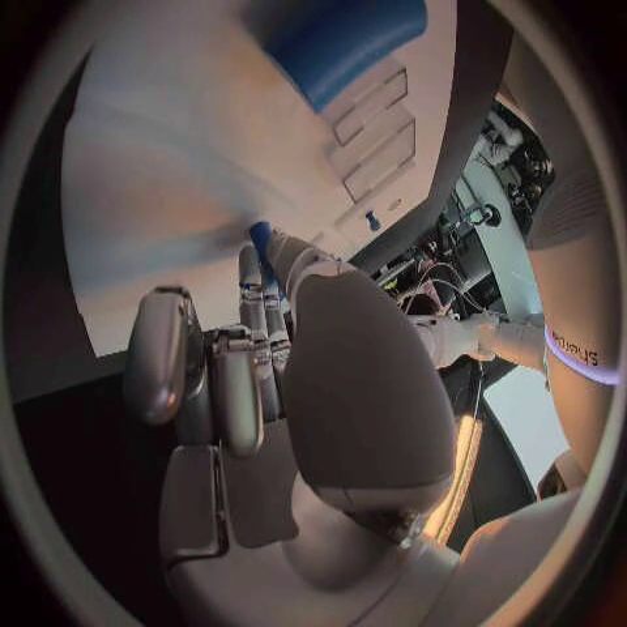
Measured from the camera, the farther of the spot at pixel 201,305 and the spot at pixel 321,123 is the spot at pixel 201,305.
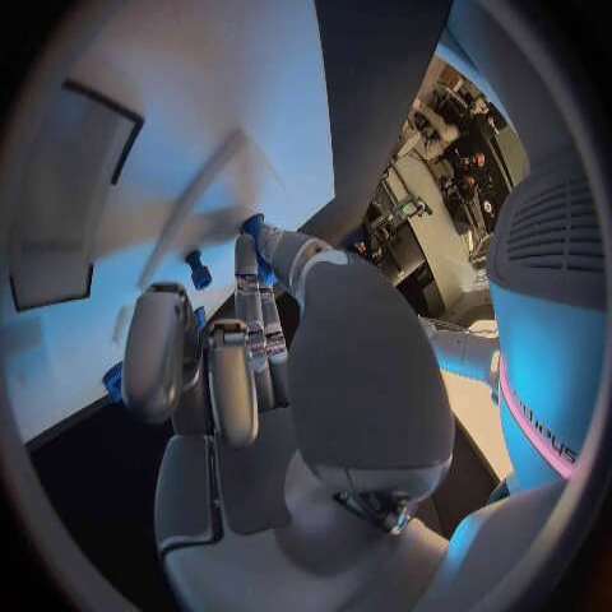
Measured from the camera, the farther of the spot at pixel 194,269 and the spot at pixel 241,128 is the spot at pixel 194,269.
